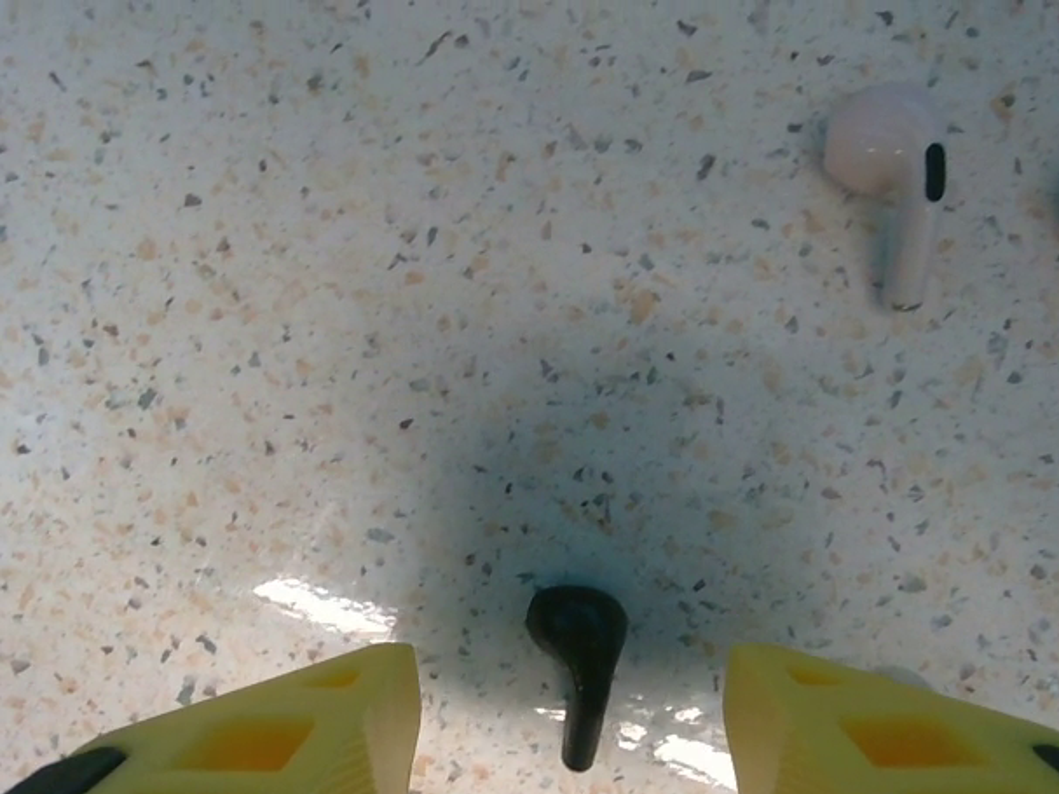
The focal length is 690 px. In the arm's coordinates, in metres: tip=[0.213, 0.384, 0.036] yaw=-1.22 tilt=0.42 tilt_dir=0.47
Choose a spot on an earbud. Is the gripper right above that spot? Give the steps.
Earbud: pixel (580, 637)
Spot straight below the gripper: (575, 641)
Error right in the picture ≈ 0.001 m
Error up in the picture ≈ 0.001 m
Picture right, in the arm's axes = (cos(yaw), sin(yaw)) = (cos(-1.22), sin(-1.22)) = (0.344, -0.939)
Picture up, in the arm's axes = (-sin(yaw), cos(yaw)) = (0.939, 0.344)
Move = error right * picture right + error up * picture up = 0.001 * (0.344, -0.939) + 0.001 * (0.939, 0.344) = (0.001, -0.001) m
Goal = tip + move = (0.213, 0.384) + (0.001, -0.001) = (0.214, 0.383) m
Length of the move = sqrt(0.001^2 + (-0.001)^2) = 0.001 m
Lined up (within 0.02 m)? 0.001 < 0.02, so yes
